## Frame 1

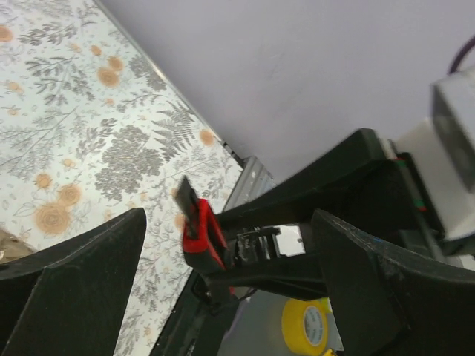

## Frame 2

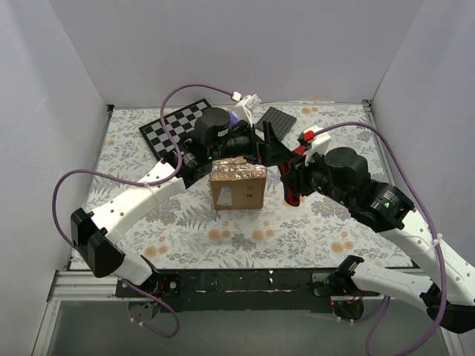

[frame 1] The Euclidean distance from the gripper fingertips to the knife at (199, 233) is 1.8cm.
